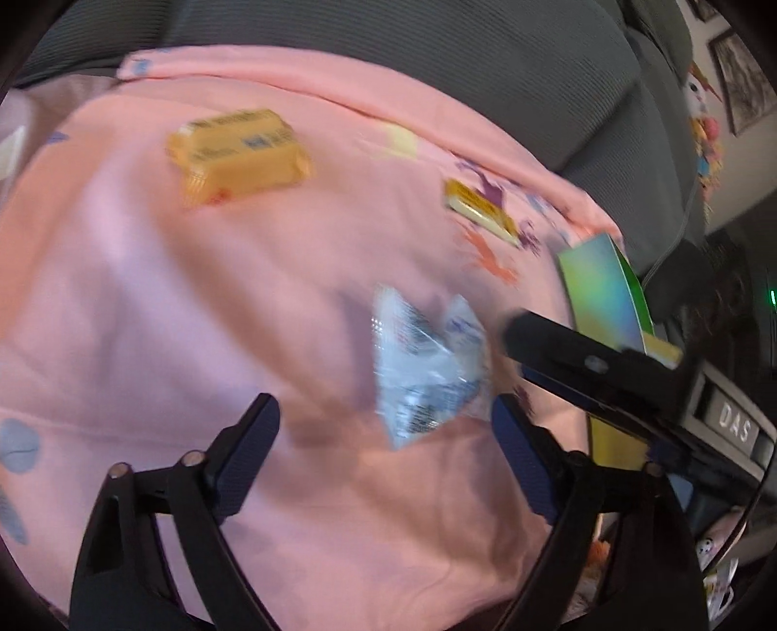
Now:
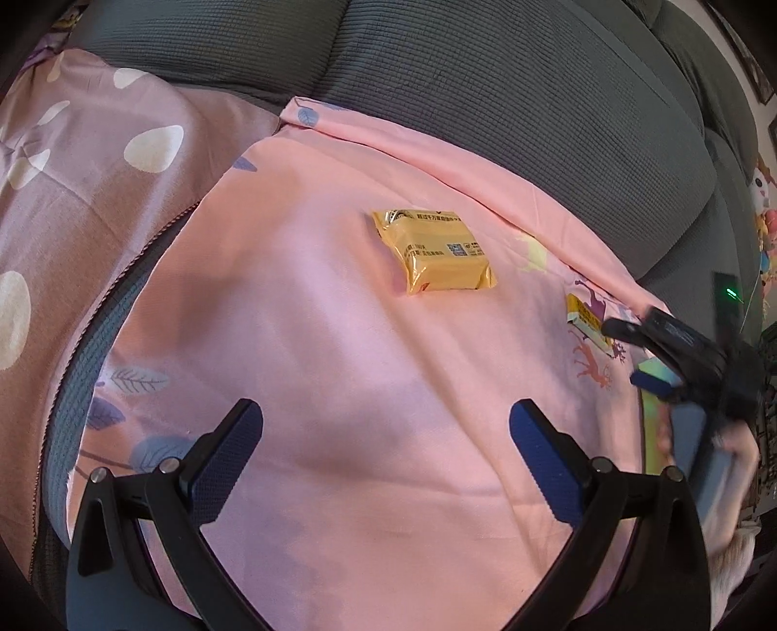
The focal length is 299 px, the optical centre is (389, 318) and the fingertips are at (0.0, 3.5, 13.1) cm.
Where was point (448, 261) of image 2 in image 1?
[241, 157]
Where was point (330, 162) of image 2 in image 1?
[149, 103]
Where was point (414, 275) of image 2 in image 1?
[197, 183]
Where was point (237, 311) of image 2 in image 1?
[44, 284]
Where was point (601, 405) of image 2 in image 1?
[505, 303]
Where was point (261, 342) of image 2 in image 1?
[60, 309]
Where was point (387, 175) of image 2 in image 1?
[208, 96]
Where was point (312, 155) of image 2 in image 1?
[132, 102]
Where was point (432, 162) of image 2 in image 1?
[268, 71]
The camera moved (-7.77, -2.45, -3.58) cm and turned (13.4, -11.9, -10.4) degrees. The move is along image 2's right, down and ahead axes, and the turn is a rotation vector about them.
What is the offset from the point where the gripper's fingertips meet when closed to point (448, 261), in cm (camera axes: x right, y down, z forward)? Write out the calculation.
In image 1: (241, 157)
Lens distortion: too large to triangulate
Depth by eye ≈ 20.0 cm
Right of the camera ≈ 4.1 cm
Down from the camera ≈ -3.9 cm
From the fingertips = (right, down, depth) − fingertips = (4.1, -3.9, 20.0) − (0.0, 3.5, 13.1) = (4.1, -7.4, 6.9) cm
If I closed now, would that point be between the fingertips? no
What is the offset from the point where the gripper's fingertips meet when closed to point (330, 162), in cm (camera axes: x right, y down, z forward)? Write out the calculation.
In image 1: (149, 103)
Lens distortion: too large to triangulate
Depth by eye ≈ 23.1 cm
Right of the camera ≈ -5.1 cm
Down from the camera ≈ -13.6 cm
From the fingertips = (right, down, depth) − fingertips = (-5.1, -13.6, 23.1) − (0.0, 3.5, 13.1) = (-5.1, -17.1, 10.0) cm
If I closed now, would that point be between the fingertips? no
